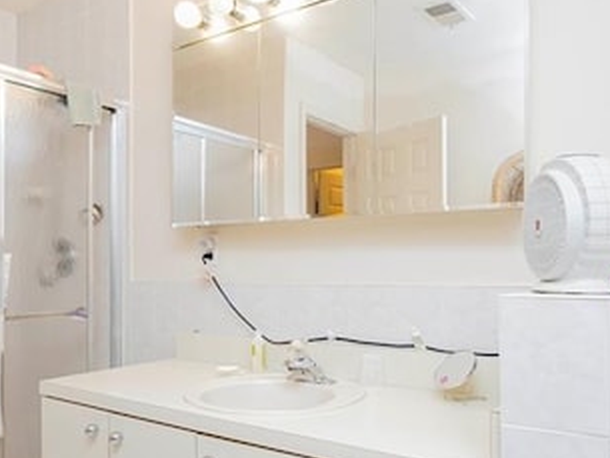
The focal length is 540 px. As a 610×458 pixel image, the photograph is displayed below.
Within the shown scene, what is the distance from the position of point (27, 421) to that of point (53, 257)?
0.61 m

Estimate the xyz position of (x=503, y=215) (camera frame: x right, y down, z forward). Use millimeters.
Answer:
(525, -34, 1442)

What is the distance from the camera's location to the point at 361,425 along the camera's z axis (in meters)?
1.16

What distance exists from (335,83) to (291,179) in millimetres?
329

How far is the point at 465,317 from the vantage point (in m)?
1.45

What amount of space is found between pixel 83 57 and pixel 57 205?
0.80 meters

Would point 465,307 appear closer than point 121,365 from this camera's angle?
Yes

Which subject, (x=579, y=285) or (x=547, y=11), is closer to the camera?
(x=579, y=285)

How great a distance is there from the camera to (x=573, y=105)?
4.43ft

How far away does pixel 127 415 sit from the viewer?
4.55ft

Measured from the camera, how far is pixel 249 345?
6.01ft

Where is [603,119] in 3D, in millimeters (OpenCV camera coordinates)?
(712, -259, 1314)

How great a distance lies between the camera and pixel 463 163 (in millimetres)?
1462

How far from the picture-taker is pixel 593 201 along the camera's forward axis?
34.9 inches

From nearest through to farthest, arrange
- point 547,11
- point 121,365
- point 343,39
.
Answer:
1. point 547,11
2. point 343,39
3. point 121,365

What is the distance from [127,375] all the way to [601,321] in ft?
4.62

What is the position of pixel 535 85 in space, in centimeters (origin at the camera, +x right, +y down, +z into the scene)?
(59, -36, 140)

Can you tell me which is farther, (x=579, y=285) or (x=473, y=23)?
(x=473, y=23)

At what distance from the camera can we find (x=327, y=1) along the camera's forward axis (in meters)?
1.75

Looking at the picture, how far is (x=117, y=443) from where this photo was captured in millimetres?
1392

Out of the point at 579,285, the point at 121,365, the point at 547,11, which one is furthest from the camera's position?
the point at 121,365

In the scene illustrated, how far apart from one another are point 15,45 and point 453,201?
247 cm

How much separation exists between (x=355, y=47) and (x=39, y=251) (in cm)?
135
